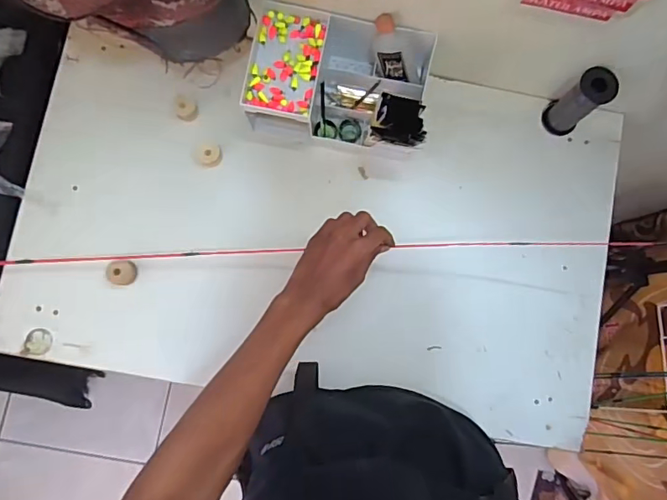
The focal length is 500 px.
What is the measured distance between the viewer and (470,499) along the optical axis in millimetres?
434

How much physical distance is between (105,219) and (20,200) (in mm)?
107

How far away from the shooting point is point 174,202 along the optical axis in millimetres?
743

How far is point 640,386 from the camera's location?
105.9 centimetres

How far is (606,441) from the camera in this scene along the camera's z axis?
1.090 m

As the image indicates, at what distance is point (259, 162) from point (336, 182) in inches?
4.56

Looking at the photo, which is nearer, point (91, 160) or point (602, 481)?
point (91, 160)

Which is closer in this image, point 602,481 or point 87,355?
point 87,355

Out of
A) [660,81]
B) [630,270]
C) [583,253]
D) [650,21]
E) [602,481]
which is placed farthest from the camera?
[602,481]

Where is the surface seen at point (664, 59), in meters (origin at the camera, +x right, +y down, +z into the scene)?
(0.387, -0.224, 0.572)

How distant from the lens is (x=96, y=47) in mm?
736

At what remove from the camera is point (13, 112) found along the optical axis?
727mm

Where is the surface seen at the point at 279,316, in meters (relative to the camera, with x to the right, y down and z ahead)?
(-0.054, 0.068, 0.517)

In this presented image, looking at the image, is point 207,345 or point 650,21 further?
point 207,345

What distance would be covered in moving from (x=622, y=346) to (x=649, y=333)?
0.240ft

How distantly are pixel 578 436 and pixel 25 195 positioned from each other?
0.822 m

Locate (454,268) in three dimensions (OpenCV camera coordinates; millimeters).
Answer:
(167, 25, 686)

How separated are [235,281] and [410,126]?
31.4cm

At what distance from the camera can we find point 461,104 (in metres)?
0.740

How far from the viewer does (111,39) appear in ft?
2.400

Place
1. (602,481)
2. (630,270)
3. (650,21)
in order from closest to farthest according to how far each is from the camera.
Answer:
(650,21) → (630,270) → (602,481)

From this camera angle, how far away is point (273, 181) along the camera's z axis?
73.4cm

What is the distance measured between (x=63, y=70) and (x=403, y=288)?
564 millimetres
